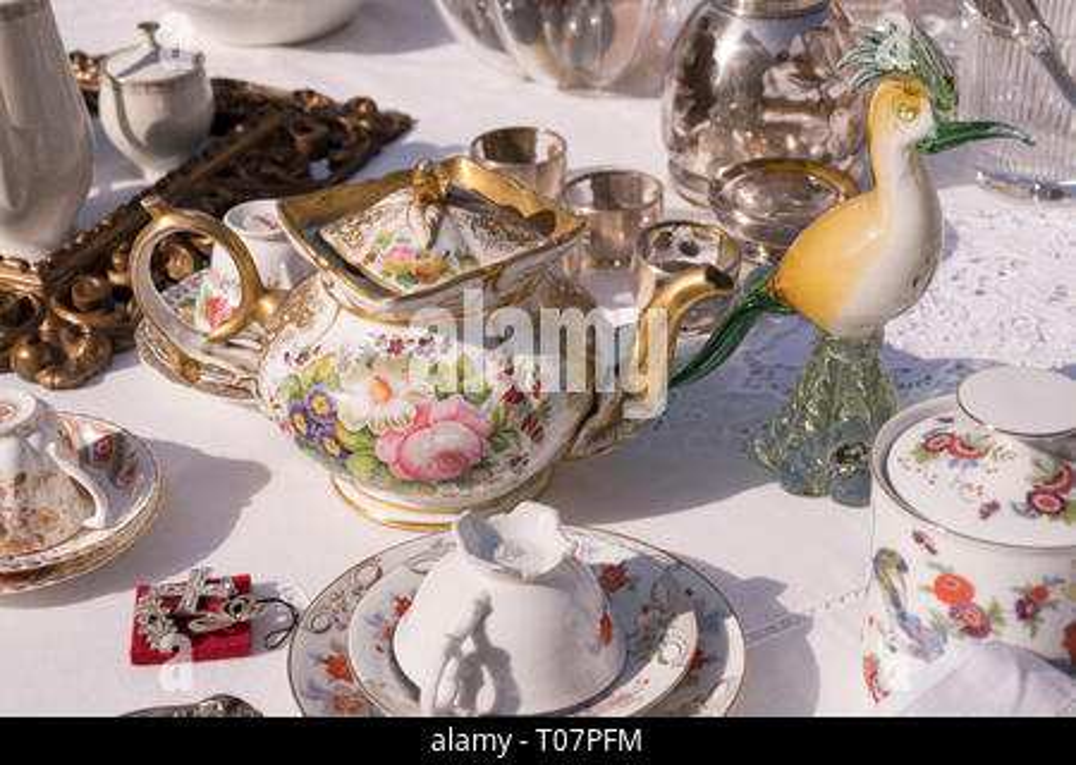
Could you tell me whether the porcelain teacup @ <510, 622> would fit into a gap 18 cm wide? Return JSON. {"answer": true}
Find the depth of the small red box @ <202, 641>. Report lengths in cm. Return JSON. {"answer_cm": 87.8}
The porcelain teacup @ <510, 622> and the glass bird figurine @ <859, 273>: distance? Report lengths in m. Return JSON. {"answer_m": 0.220}
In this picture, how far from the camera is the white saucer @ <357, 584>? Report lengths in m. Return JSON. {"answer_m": 0.877}
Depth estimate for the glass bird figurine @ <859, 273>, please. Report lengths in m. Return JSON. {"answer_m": 0.891}
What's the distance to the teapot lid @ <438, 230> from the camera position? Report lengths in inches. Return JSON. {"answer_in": 34.8}
